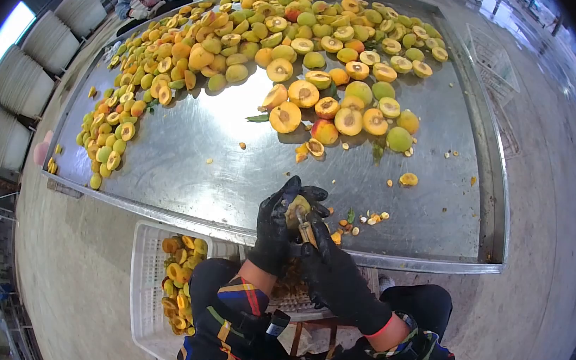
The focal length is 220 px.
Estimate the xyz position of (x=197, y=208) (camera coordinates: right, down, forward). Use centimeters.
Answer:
(-21.0, 6.3, 47.2)

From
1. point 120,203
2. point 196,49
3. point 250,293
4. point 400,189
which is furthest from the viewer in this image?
point 196,49

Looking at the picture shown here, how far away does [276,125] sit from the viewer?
467mm

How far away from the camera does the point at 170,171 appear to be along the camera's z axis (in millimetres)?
519

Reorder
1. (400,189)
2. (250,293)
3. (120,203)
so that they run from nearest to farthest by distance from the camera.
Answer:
1. (250,293)
2. (400,189)
3. (120,203)

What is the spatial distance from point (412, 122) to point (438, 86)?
22.5 cm

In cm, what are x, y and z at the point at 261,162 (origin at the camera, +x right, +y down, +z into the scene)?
(-6.0, -3.8, 48.0)

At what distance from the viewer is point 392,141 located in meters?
0.43

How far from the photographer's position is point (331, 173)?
448 mm

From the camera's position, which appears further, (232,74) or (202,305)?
(232,74)

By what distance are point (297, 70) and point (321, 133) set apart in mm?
233

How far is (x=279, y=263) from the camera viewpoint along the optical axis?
0.31 m

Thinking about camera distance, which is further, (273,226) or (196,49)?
(196,49)

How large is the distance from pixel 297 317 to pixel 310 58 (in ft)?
2.29

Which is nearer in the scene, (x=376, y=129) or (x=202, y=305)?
(x=202, y=305)

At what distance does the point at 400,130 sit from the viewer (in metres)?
0.42

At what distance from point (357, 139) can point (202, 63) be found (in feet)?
1.58

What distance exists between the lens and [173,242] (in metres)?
0.78

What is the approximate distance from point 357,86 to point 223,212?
1.389ft

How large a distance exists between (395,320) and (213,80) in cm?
69.8

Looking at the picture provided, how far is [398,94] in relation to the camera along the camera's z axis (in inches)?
19.15

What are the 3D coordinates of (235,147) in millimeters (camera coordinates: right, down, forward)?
(-126, -78, 505)

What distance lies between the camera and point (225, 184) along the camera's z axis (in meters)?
0.48
